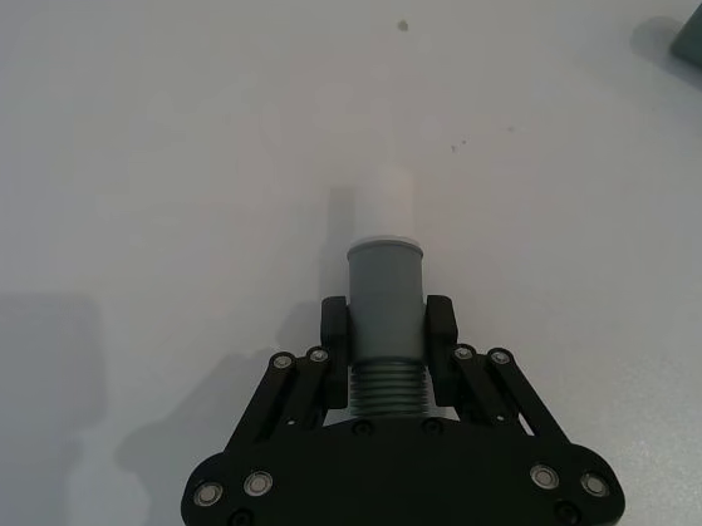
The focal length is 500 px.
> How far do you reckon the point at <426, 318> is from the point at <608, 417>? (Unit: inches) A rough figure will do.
3
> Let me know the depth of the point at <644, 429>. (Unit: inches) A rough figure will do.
7
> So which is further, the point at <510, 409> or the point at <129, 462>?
point at <129, 462>
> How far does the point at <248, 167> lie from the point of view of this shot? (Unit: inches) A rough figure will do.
8
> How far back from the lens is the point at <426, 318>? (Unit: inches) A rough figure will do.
6
